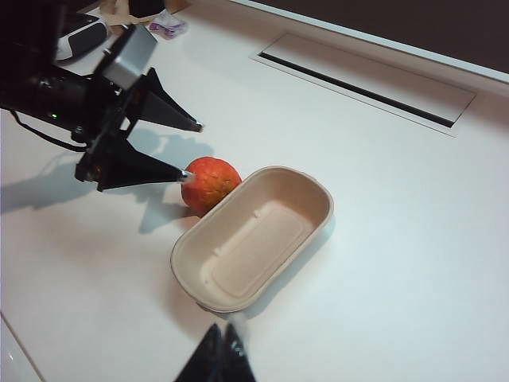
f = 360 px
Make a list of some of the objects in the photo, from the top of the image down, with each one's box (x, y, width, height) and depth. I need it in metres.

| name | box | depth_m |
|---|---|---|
| white black device | [56, 14, 51, 46] | 0.768 |
| orange fruit | [181, 157, 60, 59] | 0.427 |
| beige tray | [170, 166, 163, 146] | 0.424 |

